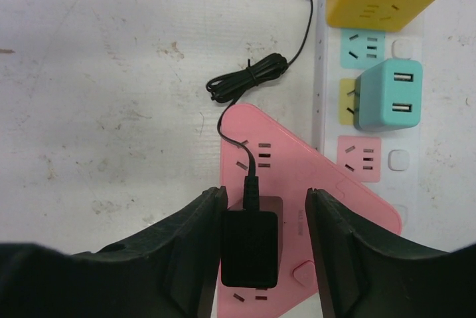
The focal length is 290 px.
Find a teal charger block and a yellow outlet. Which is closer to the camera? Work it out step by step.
Teal charger block: pixel (388, 100), depth ≈ 16.8 cm
Yellow outlet: pixel (384, 14), depth ≈ 19.2 cm
Depths: 16.8 < 19.2
Answer: teal charger block
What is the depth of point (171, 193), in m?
0.229
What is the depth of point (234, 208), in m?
0.177
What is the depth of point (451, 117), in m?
0.253
